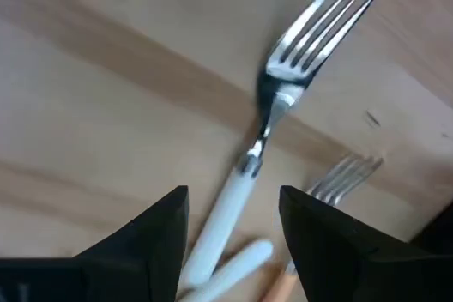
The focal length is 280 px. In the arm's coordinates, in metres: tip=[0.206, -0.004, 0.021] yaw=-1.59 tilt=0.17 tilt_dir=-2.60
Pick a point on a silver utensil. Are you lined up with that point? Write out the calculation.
Silver utensil: pixel (305, 47)
Going straight down, the gripper lands at: (228, 152)
Error right in the image ≈ 0.034 m
Error up in the image ≈ 0.050 m
Image right, in the arm's axes = (cos(yaw), sin(yaw)) = (cos(-1.59), sin(-1.59)) = (-0.019, -1.000)
Image up, in the arm's axes = (-sin(yaw), cos(yaw)) = (1.000, -0.019)
Move = error right × image right + error up × image up = 0.034 × (-0.019, -1.000) + 0.050 × (1.000, -0.019) = (0.049, -0.035) m
Target = tip + move = (0.206, -0.004) + (0.049, -0.035) = (0.255, -0.039) m
Length of the move = √(0.049² + (-0.035)²) = 0.060 m
Lined up (within 0.02 m)? 0.060 ≥ 0.02, so no
